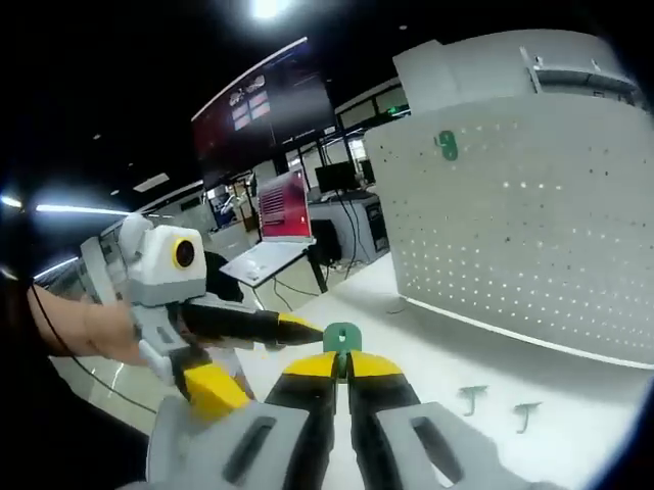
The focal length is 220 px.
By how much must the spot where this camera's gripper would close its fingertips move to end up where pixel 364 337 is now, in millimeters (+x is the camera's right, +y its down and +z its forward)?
(37, 118, 279)

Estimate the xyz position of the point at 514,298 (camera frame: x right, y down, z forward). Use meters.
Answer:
(0.275, 0.076, 0.253)

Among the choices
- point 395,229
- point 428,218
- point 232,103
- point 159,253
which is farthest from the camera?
point 232,103

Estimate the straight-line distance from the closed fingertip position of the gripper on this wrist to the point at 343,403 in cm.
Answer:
23.1

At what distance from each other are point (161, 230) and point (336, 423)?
32.1cm

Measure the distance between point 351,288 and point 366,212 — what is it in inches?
70.01

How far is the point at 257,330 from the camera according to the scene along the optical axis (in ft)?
0.605

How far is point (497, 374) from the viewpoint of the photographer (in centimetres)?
22.3

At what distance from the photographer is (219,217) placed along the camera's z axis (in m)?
4.218

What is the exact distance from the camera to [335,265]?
104.22 inches

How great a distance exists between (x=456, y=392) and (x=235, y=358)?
17.71 inches

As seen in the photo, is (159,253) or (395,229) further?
(395,229)

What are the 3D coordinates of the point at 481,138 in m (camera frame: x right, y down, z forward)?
(0.185, -0.147, 0.209)

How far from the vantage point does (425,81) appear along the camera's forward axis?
6.321 ft

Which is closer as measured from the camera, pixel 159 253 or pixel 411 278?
pixel 159 253

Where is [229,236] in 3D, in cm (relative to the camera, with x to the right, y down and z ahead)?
(-206.9, -27.1, 366.0)

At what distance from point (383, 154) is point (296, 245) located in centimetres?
45.1

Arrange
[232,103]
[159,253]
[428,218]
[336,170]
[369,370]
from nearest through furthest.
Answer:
[369,370] → [159,253] → [428,218] → [232,103] → [336,170]

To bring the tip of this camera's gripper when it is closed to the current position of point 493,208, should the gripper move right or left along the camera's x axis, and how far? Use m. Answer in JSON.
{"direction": "right", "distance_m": 0.200}

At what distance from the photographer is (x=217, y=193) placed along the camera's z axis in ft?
14.206

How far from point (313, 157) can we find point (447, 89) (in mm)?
3951

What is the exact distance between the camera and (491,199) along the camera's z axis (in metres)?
0.238

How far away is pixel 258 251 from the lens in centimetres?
79.5

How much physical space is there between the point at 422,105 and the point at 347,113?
2176 mm

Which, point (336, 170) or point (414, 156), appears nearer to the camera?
point (414, 156)

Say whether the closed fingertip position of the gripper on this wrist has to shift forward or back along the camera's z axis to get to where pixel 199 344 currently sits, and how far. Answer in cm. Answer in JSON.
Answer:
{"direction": "forward", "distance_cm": 4.1}

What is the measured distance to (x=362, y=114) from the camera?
361.1 centimetres
